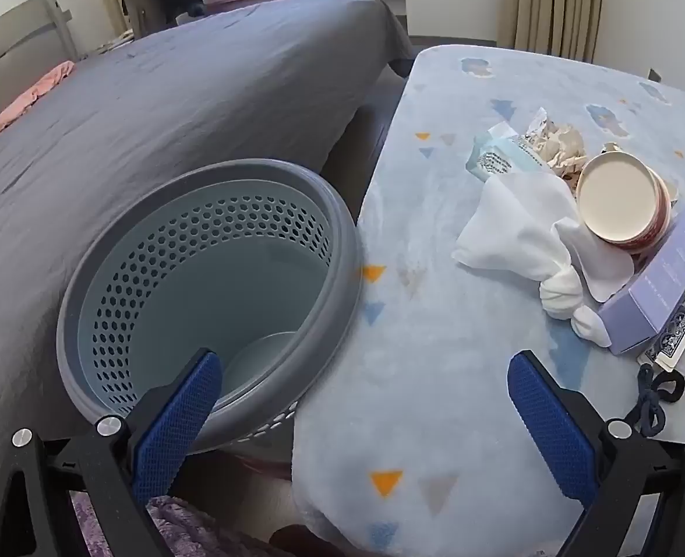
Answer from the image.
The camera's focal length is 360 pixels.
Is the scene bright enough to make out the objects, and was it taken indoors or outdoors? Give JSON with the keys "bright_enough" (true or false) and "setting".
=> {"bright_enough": true, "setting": "indoors"}
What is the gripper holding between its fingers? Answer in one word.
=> Nothing
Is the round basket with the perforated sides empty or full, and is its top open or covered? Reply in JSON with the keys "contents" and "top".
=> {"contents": "empty", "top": "open"}
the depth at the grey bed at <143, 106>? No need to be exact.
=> 47 cm.
